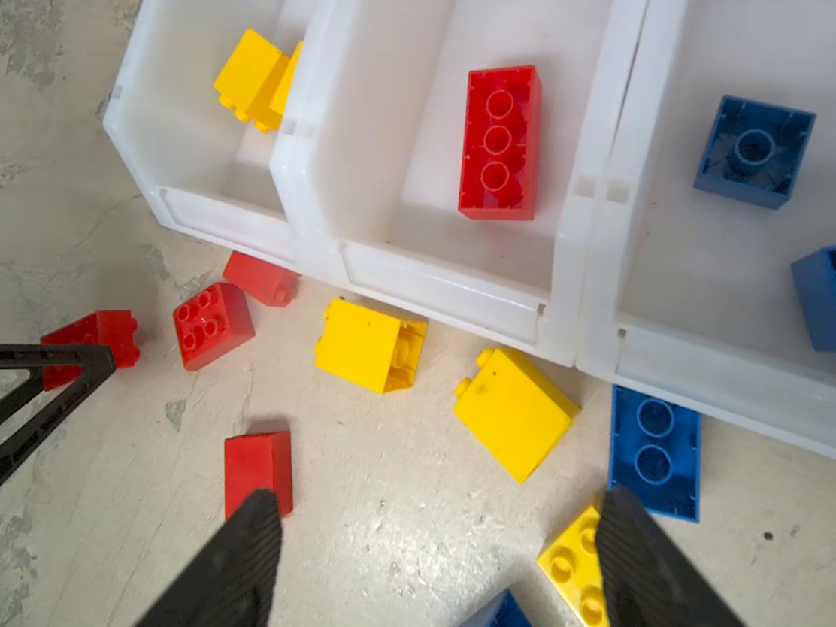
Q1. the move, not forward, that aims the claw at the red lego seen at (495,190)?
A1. Right: 0.023m, then up: 0.004m

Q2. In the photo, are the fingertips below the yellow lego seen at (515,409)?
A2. Yes

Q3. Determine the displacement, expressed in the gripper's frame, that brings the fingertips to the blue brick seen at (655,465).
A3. Right: 0.083m, then down: 0.073m, then forward: 0.077m

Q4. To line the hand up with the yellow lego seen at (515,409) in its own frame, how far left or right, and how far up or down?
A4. Right: 0.030m, then down: 0.061m

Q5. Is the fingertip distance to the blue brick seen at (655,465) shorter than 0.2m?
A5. Yes

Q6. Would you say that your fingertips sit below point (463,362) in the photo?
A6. Yes

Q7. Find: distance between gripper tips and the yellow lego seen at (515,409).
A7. Approximately 0.114m

